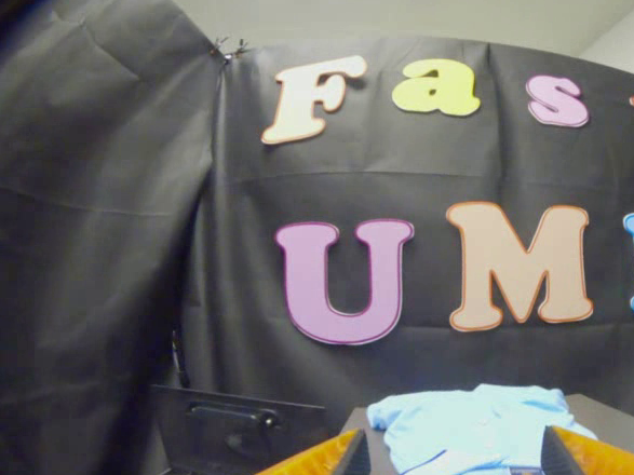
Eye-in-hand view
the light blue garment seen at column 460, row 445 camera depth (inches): 9.8
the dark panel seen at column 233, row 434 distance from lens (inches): 19.6
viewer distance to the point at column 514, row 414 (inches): 11.5
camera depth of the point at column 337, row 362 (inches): 28.9
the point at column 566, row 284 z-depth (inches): 23.3
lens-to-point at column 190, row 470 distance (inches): 19.7
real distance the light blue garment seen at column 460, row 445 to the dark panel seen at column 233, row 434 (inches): 15.9
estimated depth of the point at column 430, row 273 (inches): 27.3
